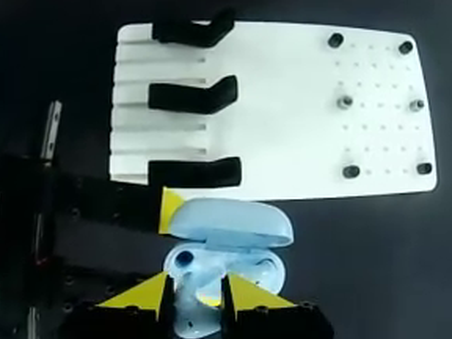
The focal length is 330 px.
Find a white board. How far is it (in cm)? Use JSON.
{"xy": [291, 135], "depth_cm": 27.0}
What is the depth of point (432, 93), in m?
0.281
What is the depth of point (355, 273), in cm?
25.7
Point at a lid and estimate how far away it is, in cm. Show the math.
Position in the image: (236, 223)
Endpoints: (171, 218), (291, 227)
Apparent size = √((291 - 171)² + (227 - 218)²) = 120 px
Actual size ≈ 4.6 cm
Depth = focal length × actual size / apparent size = 330 × 4.6 / 120 = 12.6 cm
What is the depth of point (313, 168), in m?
0.266
